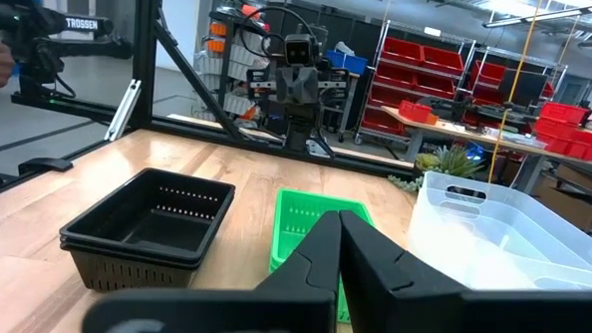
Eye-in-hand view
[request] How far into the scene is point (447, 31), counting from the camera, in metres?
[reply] That's 3.977 m.
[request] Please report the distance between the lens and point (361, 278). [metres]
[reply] It's roughly 0.076 m from the lens.
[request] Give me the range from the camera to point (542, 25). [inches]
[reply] 153.3 in, roughly.
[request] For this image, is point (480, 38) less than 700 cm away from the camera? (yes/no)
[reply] Yes
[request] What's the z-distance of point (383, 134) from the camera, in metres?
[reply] Point (383, 134) sits about 3.584 m away.
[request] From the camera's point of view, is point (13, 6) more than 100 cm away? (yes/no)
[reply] No
